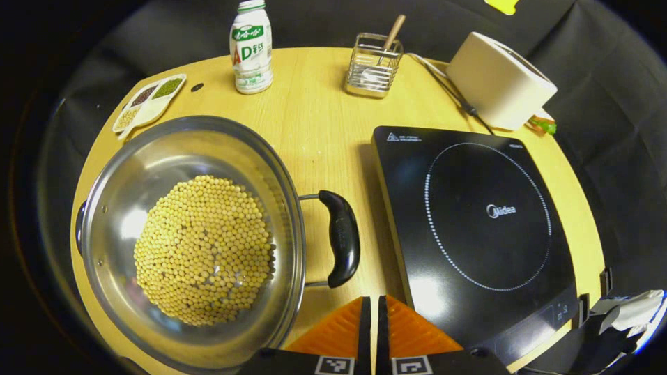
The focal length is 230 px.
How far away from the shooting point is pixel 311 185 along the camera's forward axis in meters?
0.256

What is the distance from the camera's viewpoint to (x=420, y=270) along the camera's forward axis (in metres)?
0.160

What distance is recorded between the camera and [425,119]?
0.332 m

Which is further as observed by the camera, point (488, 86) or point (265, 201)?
point (488, 86)

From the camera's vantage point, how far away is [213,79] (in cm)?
36.8

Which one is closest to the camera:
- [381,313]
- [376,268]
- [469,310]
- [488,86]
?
[381,313]

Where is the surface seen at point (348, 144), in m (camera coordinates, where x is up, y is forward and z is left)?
(0.064, 0.289, -0.018)

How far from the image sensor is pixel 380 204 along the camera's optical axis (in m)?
0.245

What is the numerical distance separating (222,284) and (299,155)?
0.192 metres

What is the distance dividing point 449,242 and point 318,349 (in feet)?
0.495

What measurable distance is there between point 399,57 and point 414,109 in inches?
4.38

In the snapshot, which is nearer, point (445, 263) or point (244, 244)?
point (445, 263)

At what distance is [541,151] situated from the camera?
320 mm

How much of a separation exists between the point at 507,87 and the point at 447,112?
5.08 inches

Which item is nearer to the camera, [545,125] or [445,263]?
[445,263]

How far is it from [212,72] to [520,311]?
689 millimetres

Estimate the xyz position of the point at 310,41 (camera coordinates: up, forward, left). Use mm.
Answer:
(457, 493, 85)

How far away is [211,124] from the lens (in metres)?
0.205

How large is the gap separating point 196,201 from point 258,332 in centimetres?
17.2

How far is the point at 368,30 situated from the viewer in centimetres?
45.3

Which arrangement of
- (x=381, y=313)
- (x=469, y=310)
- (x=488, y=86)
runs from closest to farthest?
(x=381, y=313), (x=469, y=310), (x=488, y=86)

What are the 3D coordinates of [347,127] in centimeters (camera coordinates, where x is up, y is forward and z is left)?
(9.6, 30.7, -1.8)

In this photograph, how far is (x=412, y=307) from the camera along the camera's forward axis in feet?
0.483
